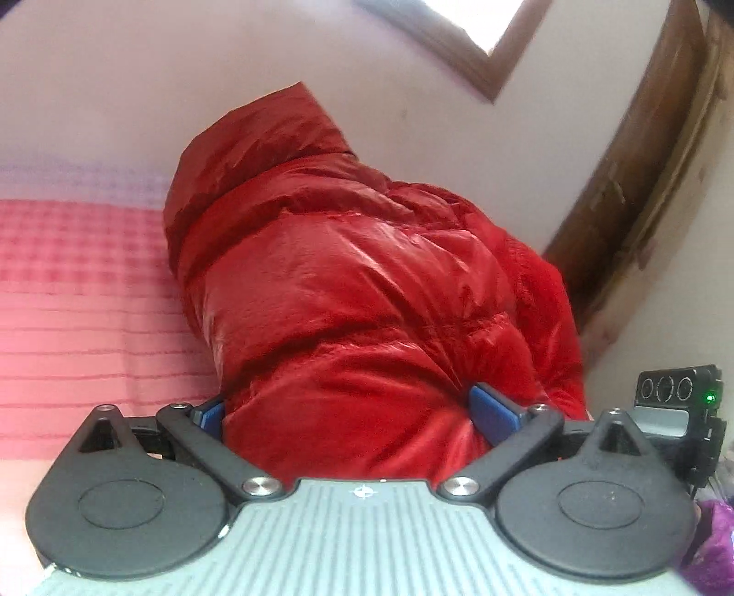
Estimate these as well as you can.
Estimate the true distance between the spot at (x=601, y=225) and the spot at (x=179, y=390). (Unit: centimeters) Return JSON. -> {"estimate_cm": 116.5}
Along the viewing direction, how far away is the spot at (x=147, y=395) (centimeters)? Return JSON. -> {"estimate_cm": 21.6}
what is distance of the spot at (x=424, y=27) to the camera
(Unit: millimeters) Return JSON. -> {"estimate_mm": 348}
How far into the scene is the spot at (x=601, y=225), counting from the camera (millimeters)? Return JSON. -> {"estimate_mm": 883}
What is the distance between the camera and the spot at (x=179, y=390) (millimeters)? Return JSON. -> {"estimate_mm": 235}
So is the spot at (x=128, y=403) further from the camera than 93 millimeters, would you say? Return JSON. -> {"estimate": true}
